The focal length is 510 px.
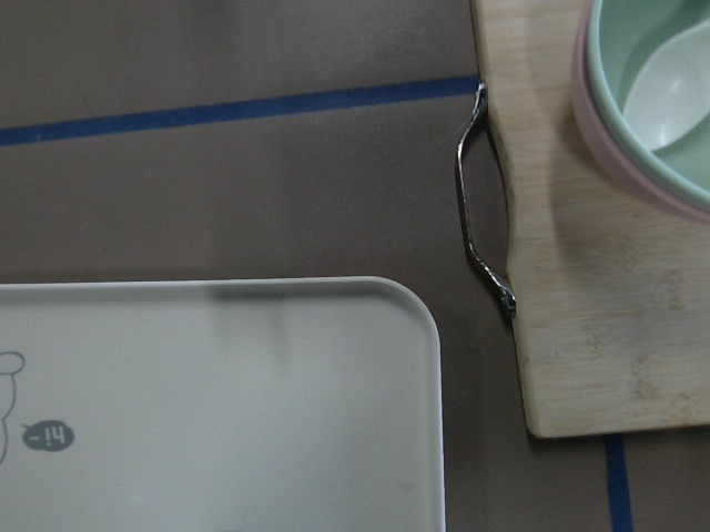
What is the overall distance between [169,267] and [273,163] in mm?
79

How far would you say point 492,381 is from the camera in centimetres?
25.6

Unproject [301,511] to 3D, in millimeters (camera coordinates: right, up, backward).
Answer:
(-28, -124, -257)

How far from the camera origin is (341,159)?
0.886 ft

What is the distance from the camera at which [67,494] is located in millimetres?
267

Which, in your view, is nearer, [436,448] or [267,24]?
[436,448]

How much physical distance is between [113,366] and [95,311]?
0.031 metres

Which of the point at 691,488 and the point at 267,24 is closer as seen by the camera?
the point at 691,488

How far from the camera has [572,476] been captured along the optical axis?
0.817 feet

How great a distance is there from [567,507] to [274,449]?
0.480 feet

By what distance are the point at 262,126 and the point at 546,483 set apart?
9.13 inches

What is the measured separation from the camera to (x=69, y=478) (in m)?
0.268

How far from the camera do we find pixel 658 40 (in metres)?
0.224

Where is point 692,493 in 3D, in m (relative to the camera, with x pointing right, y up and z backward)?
(0.161, -0.110, -0.243)

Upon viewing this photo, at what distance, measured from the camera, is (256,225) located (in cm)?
27.1

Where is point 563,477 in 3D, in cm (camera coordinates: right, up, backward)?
(10.1, -10.4, -24.9)

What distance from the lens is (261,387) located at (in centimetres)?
26.4

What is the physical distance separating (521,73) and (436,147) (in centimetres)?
5.3

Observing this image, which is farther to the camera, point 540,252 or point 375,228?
point 375,228

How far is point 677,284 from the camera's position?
0.236 m

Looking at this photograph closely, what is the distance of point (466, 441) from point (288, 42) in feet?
0.748
